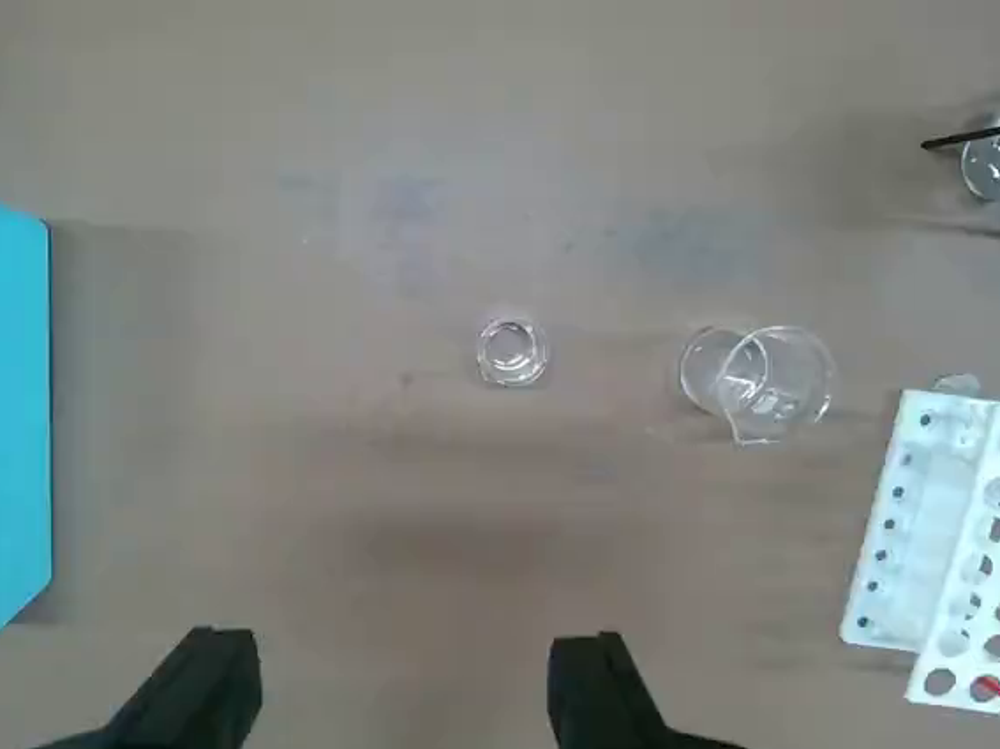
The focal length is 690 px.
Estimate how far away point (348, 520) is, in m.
0.566
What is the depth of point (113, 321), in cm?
53.5
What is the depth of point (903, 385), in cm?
54.5
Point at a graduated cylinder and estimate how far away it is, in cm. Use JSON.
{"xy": [757, 378], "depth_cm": 54.2}
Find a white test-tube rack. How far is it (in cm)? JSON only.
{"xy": [942, 564], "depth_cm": 50.4}
